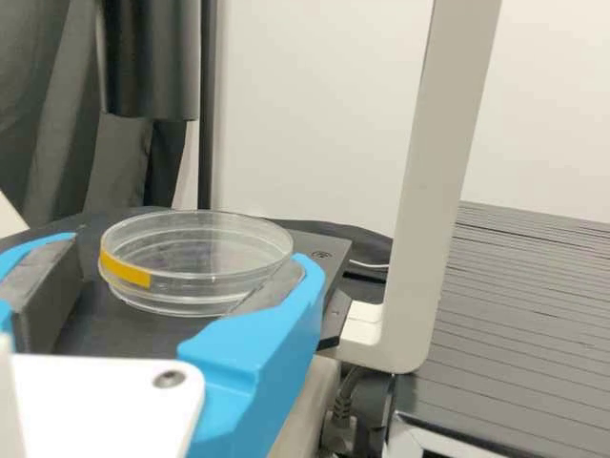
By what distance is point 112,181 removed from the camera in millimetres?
853

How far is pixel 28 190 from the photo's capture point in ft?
2.608

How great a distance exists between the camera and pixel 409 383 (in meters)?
0.183

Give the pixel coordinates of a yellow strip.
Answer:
(125, 270)

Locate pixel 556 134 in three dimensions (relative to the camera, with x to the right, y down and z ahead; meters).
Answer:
(0.407, -0.152, 0.699)

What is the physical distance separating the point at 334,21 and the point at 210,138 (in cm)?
32.0

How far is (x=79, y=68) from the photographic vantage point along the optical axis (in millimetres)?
748

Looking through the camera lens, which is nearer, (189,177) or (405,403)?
(405,403)

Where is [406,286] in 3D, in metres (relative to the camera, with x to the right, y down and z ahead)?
(0.042, 0.024, 0.179)

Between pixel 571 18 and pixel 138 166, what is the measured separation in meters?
0.794

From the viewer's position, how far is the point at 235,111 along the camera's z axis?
0.841 metres

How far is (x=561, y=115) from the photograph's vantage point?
0.689 m

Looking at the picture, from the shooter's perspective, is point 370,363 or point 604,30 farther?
point 604,30

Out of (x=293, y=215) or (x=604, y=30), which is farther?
(x=293, y=215)

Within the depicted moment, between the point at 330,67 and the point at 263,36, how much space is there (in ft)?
0.439

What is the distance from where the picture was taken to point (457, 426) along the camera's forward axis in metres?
0.161

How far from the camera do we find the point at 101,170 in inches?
32.81

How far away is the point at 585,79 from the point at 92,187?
2.856 feet
